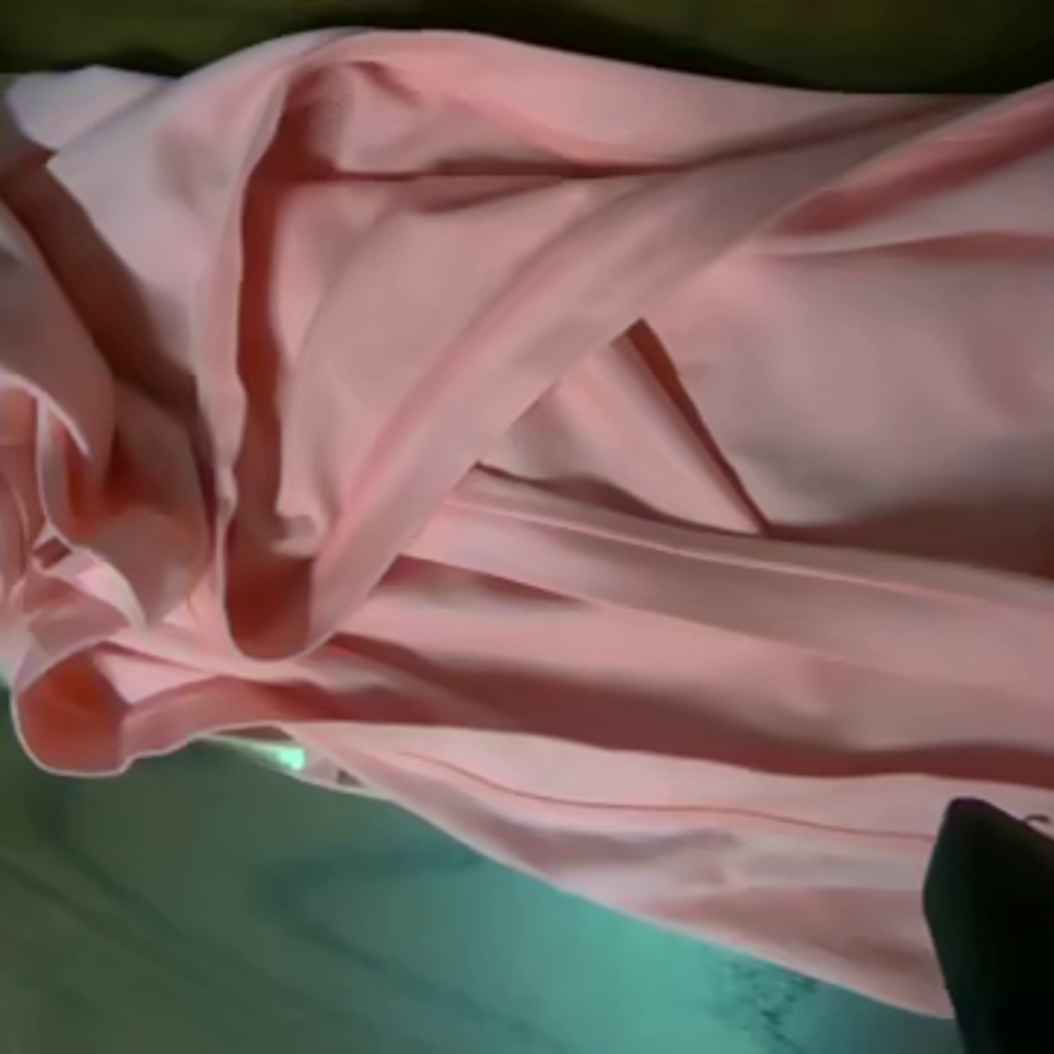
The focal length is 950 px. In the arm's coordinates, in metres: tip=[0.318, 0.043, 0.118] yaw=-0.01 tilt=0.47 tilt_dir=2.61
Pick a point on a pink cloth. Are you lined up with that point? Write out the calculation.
Pink cloth: at (607, 437)
Going straight down, the gripper lands at: (682, 593)
Error right in the image ≈ -0.017 m
Error up in the image ≈ 0.031 m
Image right, in the arm's axes = (cos(yaw), sin(yaw)) = (cos(-0.01), sin(-0.01)) = (1.000, -0.010)
Image up, in the arm's axes = (-sin(yaw), cos(yaw)) = (0.010, 1.000)
Move = error right * image right + error up * image up = -0.017 * (1.000, -0.010) + 0.031 * (0.010, 1.000) = (-0.017, 0.031) m
Goal = tip + move = (0.318, 0.043) + (-0.017, 0.031) = (0.301, 0.074) m
Length of the move = sqrt((-0.017)^2 + 0.031^2) = 0.035 m
Lined up (within 0.02 m)? 0.035 >= 0.02, so no
